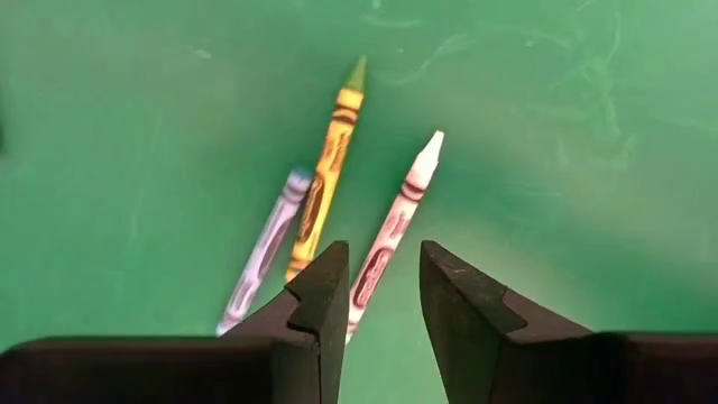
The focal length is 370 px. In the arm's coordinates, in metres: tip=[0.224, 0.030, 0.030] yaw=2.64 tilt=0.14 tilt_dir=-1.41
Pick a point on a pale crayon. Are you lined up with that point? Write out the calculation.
Pale crayon: pixel (395, 240)
Where the gripper would land: (392, 226)
Offset right in the image ≈ 0.001 m
Offset up in the image ≈ -0.005 m
Image right, in the arm's axes = (cos(yaw), sin(yaw)) = (cos(2.64), sin(2.64)) = (-0.877, 0.481)
Image up, in the arm's axes = (-sin(yaw), cos(yaw)) = (-0.481, -0.877)
Move = offset right · image right + offset up · image up = 0.001 · (-0.877, 0.481) + (-0.005) · (-0.481, -0.877) = (0.002, 0.005) m
Goal = tip + move = (0.224, 0.030) + (0.002, 0.005) = (0.226, 0.035) m
Length of the move = √(0.002² + 0.005²) = 0.005 m
Lined up (within 0.02 m)? 0.005 < 0.02, so yes
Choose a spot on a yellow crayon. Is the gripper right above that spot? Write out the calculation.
Yellow crayon: pixel (328, 168)
Where the gripper would land: (392, 226)
Offset right in the image ≈ -0.025 m
Offset up in the image ≈ 0.022 m
Image right, in the arm's axes = (cos(yaw), sin(yaw)) = (cos(2.64), sin(2.64)) = (-0.877, 0.481)
Image up, in the arm's axes = (-sin(yaw), cos(yaw)) = (-0.481, -0.877)
Move = offset right · image right + offset up · image up = -0.025 · (-0.877, 0.481) + 0.022 · (-0.481, -0.877) = (0.011, -0.031) m
Goal = tip + move = (0.224, 0.030) + (0.011, -0.031) = (0.235, -0.001) m
Length of the move = √(0.011² + (-0.031)²) = 0.033 m
Lined up (within 0.02 m)? 0.033 ≥ 0.02, so no
